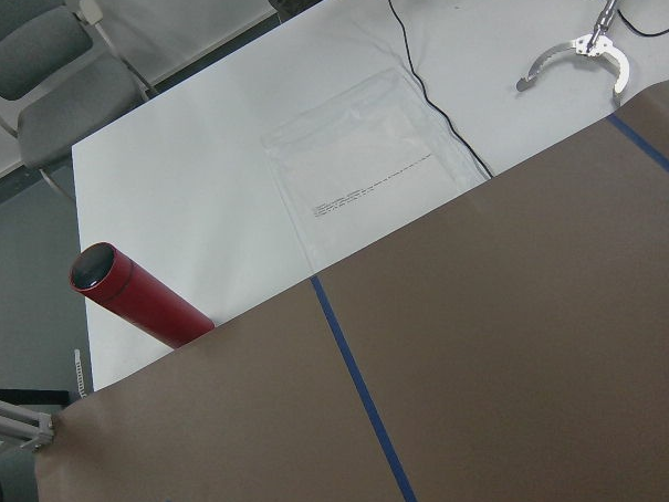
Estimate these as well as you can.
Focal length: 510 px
depth of the spot at pixel (436, 159)
(in centimetres) No need to be exact. Digits only. 79
Is the spot at pixel (495, 50) less than 200 cm away from where the picture was taken? (yes/no) yes
Work out whether the spot at pixel (90, 44) or the spot at pixel (352, 75) is the more distant one. spot at pixel (90, 44)
